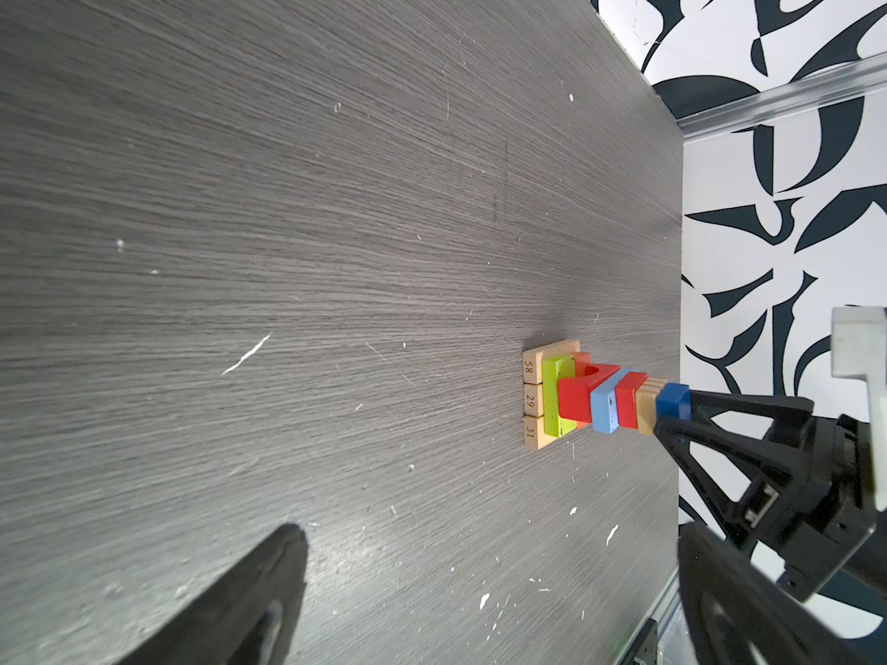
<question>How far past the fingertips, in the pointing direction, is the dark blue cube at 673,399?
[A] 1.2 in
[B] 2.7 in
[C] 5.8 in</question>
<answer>C</answer>
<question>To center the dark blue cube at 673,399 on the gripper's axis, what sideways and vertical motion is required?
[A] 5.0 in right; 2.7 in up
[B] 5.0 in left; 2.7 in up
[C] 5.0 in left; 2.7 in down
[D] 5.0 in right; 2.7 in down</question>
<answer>D</answer>
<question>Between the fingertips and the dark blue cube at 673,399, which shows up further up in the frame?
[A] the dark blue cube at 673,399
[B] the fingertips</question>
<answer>A</answer>
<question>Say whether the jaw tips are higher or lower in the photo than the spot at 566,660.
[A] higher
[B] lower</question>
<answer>A</answer>
